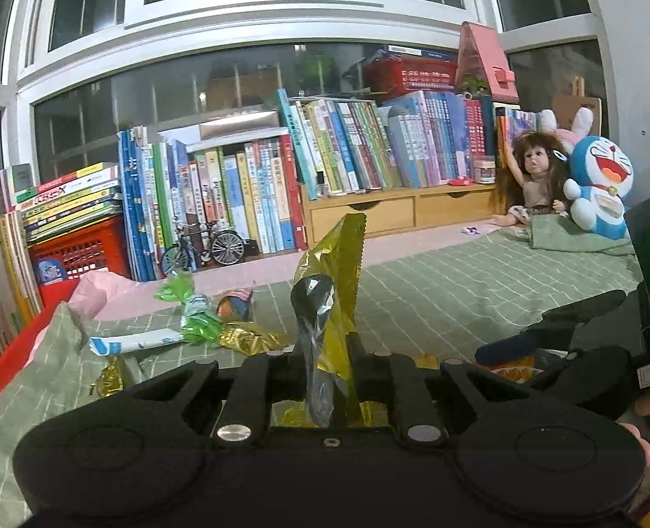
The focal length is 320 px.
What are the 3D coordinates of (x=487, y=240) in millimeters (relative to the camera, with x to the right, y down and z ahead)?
(309, -45, 561)

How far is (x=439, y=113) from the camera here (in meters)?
0.669

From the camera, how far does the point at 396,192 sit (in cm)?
66.6

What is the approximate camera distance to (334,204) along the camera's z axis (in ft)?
2.107

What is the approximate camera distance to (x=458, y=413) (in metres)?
0.069

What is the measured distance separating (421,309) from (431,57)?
2.143ft

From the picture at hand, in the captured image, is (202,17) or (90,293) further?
(202,17)

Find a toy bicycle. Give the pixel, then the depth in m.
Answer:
(203, 248), 0.598 m

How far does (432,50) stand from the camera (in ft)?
2.480

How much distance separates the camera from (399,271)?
0.474 m

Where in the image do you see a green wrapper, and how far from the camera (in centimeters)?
(182, 291), 34.5 centimeters

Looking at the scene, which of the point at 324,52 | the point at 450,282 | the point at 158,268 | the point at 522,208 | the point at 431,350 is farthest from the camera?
the point at 324,52

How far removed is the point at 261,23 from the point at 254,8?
0.049 m

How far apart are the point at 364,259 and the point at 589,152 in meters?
0.524

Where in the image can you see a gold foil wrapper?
[340, 265]

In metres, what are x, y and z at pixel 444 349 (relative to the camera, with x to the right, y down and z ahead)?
(0.115, 0.083, 0.290)

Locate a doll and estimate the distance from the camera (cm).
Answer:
(535,178), 59.8 cm

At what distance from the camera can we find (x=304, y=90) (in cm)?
81.7

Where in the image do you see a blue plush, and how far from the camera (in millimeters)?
[600, 187], 457 millimeters

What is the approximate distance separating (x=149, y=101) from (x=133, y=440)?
92.8 centimetres

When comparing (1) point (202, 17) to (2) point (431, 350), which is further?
(1) point (202, 17)

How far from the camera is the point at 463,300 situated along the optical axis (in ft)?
1.203
